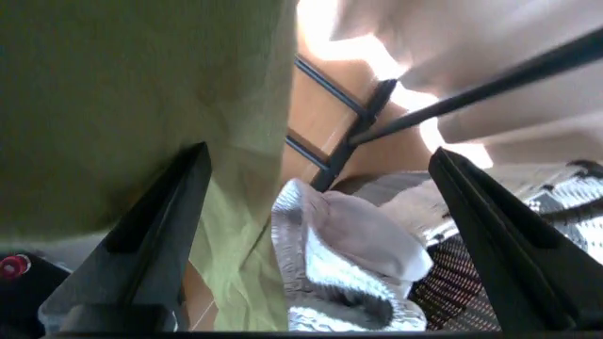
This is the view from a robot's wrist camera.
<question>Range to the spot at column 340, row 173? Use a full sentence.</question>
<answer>From where the picture was taken, the spot at column 340, row 173 is about 69.7 cm away.</answer>
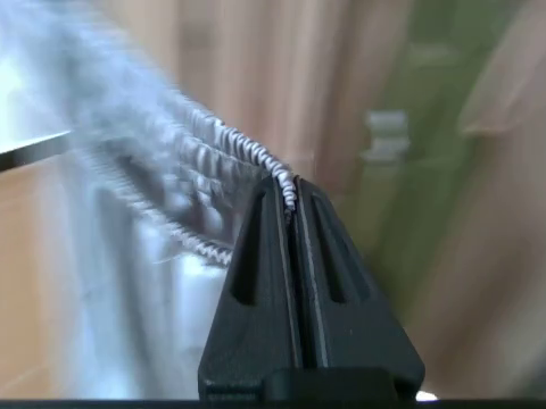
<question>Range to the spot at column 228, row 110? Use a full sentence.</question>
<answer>From where the picture was taken, the spot at column 228, row 110 is about 93.0 cm away.</answer>
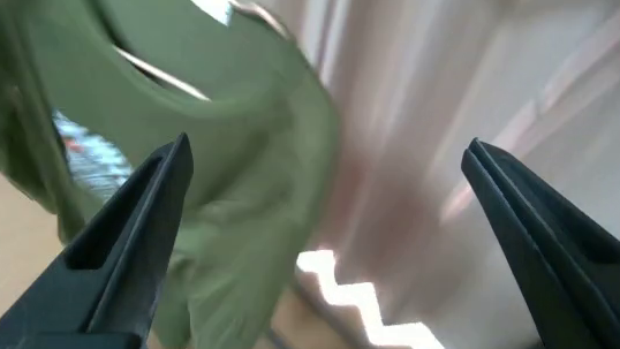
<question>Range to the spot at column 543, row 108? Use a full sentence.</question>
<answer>From where the picture was taken, the spot at column 543, row 108 is about 53.6 cm away.</answer>
